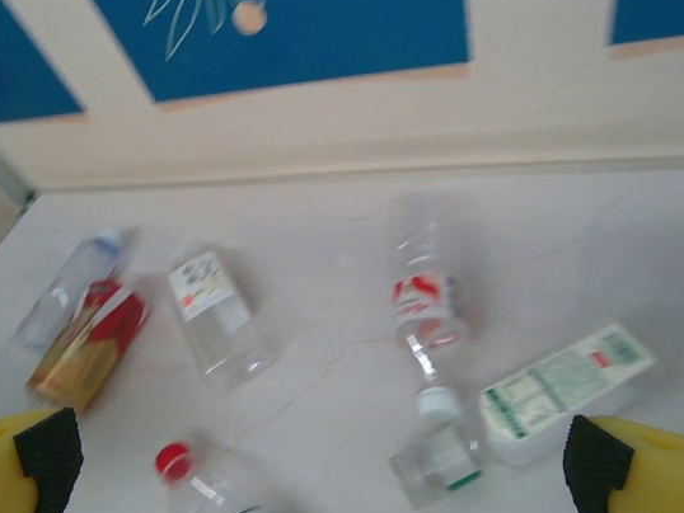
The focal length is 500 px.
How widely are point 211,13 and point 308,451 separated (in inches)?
18.35

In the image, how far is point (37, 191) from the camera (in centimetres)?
89.2

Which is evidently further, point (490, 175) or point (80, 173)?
point (80, 173)

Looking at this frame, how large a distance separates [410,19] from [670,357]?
1.259 ft

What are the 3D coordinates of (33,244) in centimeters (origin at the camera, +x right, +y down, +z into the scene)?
(-48.4, -1.9, 75.5)

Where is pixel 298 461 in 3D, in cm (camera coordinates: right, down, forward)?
(-3.8, 17.8, 43.1)

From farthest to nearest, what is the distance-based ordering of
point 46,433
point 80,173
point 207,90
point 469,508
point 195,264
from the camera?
point 80,173 → point 207,90 → point 195,264 → point 469,508 → point 46,433

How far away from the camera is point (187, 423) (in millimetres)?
481

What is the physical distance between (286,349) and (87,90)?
0.472 metres

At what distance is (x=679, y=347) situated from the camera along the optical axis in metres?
0.413

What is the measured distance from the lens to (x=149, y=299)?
23.90 inches

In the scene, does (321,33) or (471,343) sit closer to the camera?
(471,343)

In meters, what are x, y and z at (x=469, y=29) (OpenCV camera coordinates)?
(0.126, -0.224, 0.497)

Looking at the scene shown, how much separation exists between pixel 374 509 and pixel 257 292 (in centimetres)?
26.6

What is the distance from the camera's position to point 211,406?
48.6 cm

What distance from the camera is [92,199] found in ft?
2.592

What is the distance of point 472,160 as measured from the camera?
2.033ft

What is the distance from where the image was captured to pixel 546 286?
47.8 cm

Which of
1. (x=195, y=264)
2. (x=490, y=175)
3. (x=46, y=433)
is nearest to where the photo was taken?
(x=46, y=433)

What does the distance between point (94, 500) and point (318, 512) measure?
220 mm

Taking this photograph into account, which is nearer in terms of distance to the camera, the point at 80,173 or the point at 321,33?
the point at 321,33

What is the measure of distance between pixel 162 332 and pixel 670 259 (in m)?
0.521

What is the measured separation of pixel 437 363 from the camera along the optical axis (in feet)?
1.335
